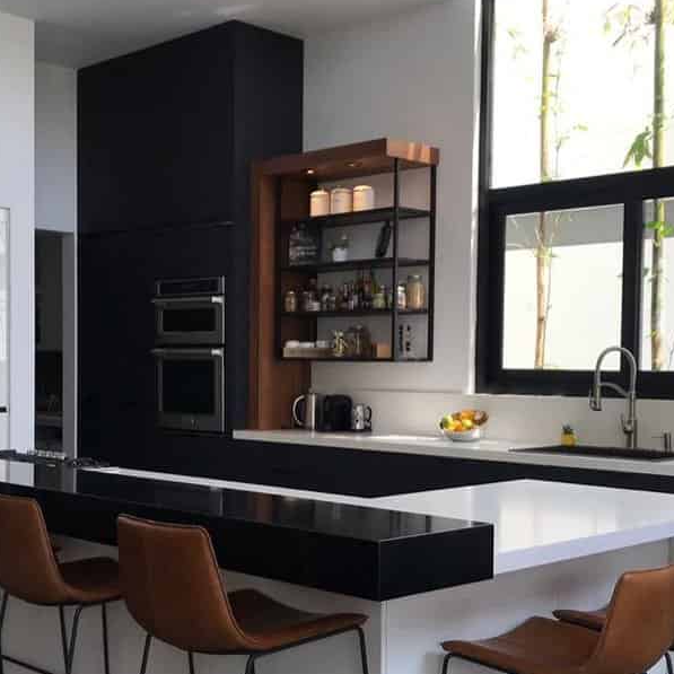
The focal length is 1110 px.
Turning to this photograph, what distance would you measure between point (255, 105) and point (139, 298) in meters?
1.32

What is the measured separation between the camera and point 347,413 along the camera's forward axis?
6026 millimetres

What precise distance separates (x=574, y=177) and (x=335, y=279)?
4.87 ft

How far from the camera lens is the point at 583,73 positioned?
5326 mm

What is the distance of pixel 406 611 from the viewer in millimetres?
2437

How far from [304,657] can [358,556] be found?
53 cm

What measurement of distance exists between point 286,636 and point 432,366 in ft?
11.9

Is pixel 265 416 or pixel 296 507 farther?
pixel 265 416

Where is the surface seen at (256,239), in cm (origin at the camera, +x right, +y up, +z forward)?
(-44, 53, 607)

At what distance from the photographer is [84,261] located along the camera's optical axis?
6.97 meters

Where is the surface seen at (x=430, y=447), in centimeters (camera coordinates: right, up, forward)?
(42, -50, 500)

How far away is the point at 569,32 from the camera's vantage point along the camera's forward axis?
5.41 metres

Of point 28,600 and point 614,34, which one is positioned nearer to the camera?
point 28,600

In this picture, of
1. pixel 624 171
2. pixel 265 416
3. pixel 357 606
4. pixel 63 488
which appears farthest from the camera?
pixel 265 416

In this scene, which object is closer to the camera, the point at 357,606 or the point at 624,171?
the point at 357,606

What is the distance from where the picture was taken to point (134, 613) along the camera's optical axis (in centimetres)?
236

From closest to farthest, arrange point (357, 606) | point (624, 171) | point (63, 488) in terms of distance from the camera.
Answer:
point (357, 606)
point (63, 488)
point (624, 171)

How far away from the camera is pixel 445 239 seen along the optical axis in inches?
226

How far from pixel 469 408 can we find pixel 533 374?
368 mm

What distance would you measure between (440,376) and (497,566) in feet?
11.5

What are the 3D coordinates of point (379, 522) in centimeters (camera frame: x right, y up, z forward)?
(9, -39, 231)

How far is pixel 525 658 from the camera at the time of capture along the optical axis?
235cm

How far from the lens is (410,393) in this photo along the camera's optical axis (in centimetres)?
587
